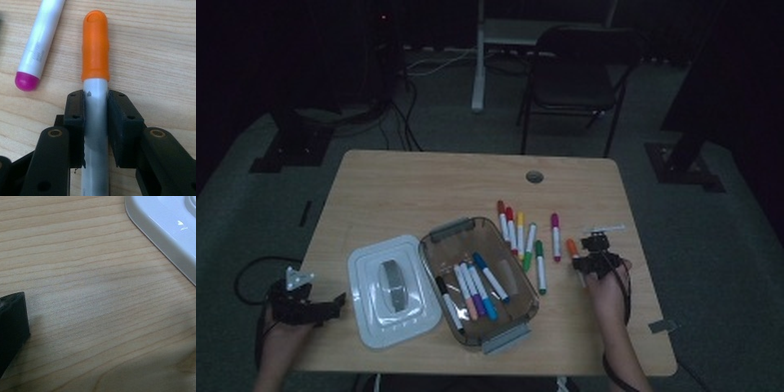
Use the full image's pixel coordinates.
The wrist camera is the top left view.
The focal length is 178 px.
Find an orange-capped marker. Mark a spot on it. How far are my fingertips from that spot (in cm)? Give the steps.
Where the fingertips would meet: pixel (92, 108), depth ~ 11.2 cm
Orange-capped marker: pixel (95, 45), depth ~ 9.2 cm
Ahead = object depth - fingertip depth = 9.2 - 11.2 = -2.0 cm
Right of the fingertips ~ 0.0 cm
Down from the fingertips ~ -3.4 cm
Total distance = sqrt(ahead**2 + right**2 + down**2) = sqrt((-2.0)**2 + 0.0**2 + (-3.4)**2) = 3.9 cm
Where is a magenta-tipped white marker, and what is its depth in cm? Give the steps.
Pixel: (40, 41)
Opposite edges: (28, 40), (49, 47)
Size in pixels = sqrt((49 - 28)**2 + (47 - 40)**2) = 22 px
Physical size ~ 1.4 cm
Depth = focal length * physical size / size in pixels = 178 * 1.4 / 22 = 11.3 cm
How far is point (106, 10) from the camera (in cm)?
12.8
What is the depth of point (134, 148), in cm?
7.5
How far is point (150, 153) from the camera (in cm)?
6.2
